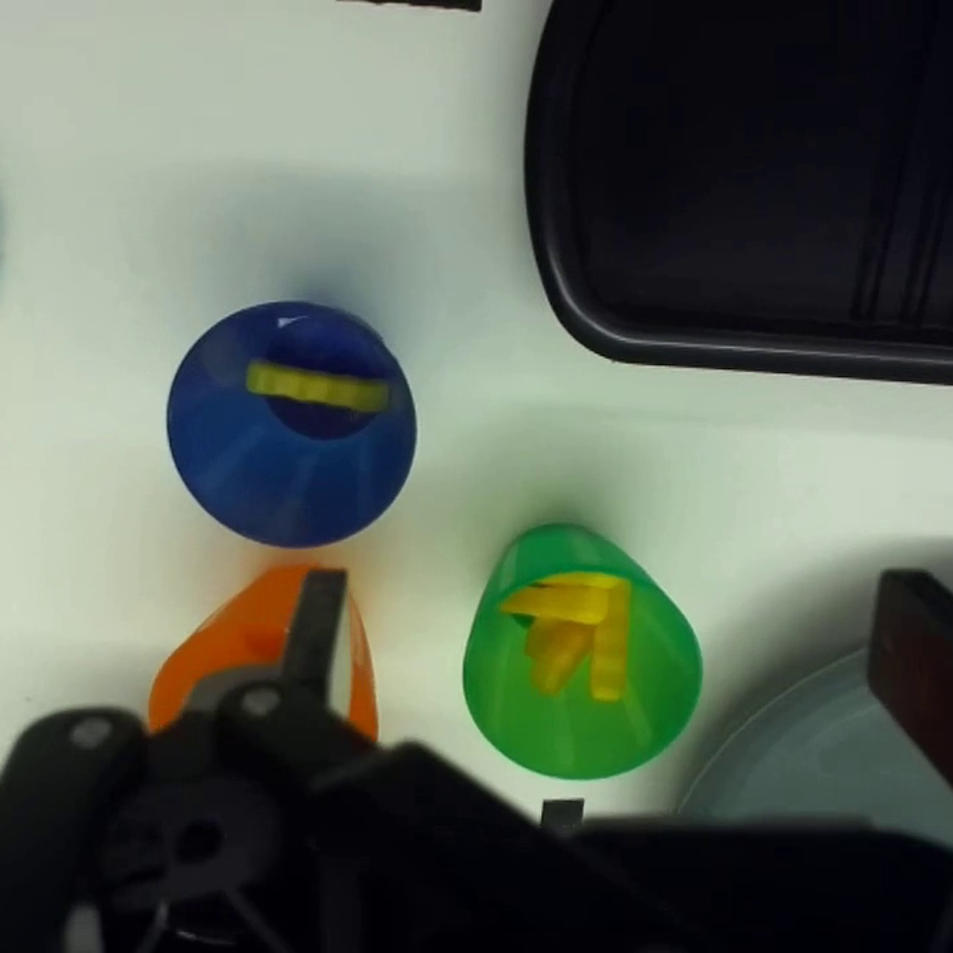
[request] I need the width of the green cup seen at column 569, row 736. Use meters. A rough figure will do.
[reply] 0.08 meters
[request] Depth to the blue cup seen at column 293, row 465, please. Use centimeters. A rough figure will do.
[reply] 36 centimeters
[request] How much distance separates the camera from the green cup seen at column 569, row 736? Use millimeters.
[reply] 344 millimeters
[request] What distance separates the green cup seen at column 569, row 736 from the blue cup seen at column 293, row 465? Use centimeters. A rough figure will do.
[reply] 14 centimeters
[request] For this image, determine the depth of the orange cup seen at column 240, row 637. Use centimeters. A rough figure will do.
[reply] 33 centimeters
